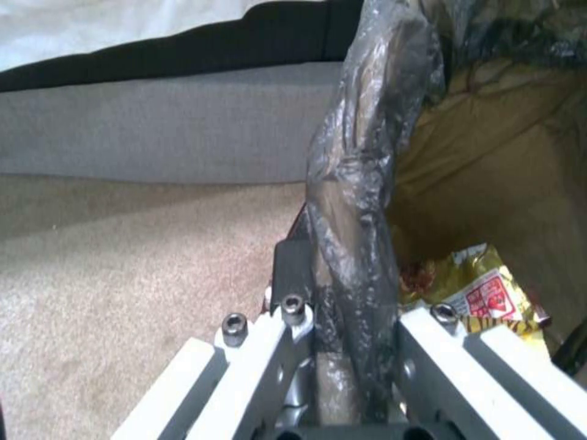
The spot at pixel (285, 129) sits 20 inches from the camera.
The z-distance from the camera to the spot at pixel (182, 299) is 19 inches.
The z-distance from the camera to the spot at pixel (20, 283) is 18 inches.
